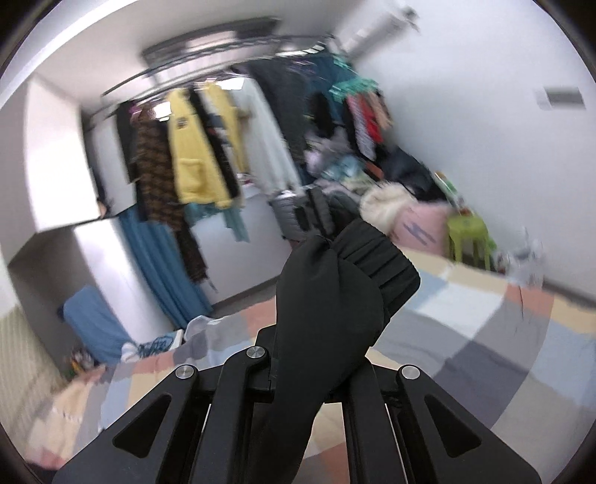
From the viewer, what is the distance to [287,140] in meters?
1.126

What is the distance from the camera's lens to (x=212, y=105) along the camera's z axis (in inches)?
36.05

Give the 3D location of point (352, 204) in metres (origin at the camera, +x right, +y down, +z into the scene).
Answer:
(0.433, -0.331, 1.683)

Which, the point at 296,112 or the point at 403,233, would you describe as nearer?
the point at 296,112

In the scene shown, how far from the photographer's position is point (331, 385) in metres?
0.064

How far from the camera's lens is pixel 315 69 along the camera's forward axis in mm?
1106

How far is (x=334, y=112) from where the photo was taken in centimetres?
160.1

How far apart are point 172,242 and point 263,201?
3.020 ft

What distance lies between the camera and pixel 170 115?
88.3 centimetres

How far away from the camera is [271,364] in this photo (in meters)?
0.072

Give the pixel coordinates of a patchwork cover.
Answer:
(503,335)

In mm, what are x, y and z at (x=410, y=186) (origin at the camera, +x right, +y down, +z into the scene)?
(796, -427, 1408)

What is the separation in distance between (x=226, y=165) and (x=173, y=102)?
19.35 inches

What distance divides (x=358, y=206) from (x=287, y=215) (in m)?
0.573

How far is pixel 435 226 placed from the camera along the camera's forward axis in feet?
4.105

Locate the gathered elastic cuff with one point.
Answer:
(376, 257)

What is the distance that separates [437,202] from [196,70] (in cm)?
194.5

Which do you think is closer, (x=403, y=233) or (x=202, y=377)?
(x=202, y=377)

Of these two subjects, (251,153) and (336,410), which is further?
(251,153)

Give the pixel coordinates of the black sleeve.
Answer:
(335, 294)
